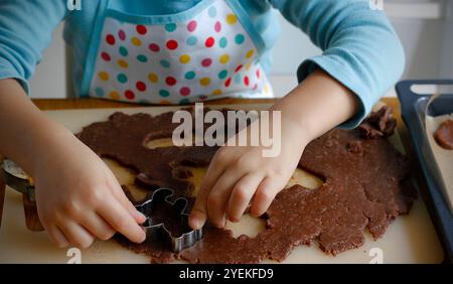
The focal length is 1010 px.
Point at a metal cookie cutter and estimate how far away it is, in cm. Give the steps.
Pixel: (164, 230)
Edges: (149, 199), (190, 246)
Apparent size = sqrt((190 - 149)^2 + (246 - 199)^2) = 62 px
Actual size ≈ 5.0 cm
Distance from the camera = focal length * actual size / apparent size = 1010 * 5.0 / 62 = 81.5 cm
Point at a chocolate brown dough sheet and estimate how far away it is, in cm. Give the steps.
Pixel: (295, 209)
Edges: (78, 134), (413, 200)
Apparent size = sqrt((413 - 78)^2 + (200 - 134)^2) = 341 px
Actual size ≈ 29.7 cm
Distance from the camera = focal length * actual size / apparent size = 1010 * 29.7 / 341 = 88.0 cm
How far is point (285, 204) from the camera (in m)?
0.858
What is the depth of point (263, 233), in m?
0.831
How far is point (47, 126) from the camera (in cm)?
82.5
